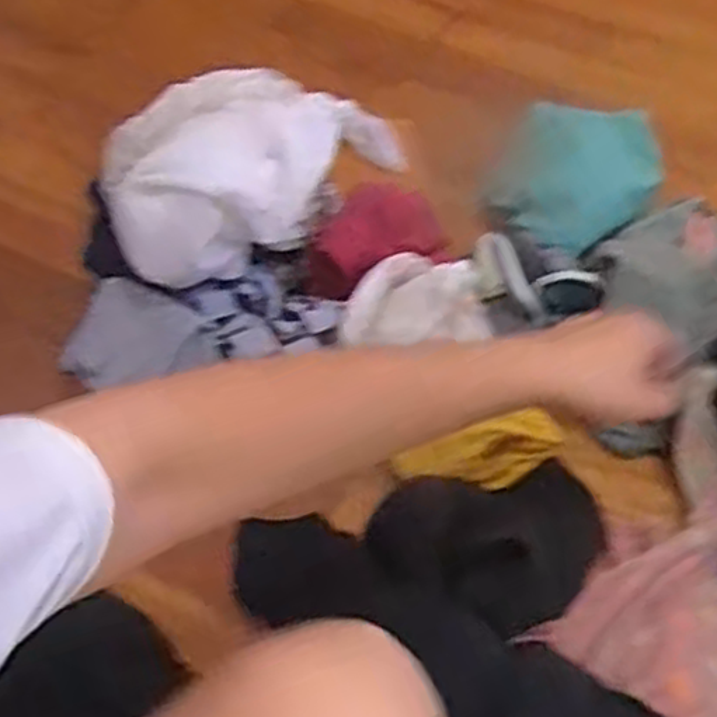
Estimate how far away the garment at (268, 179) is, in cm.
98.8
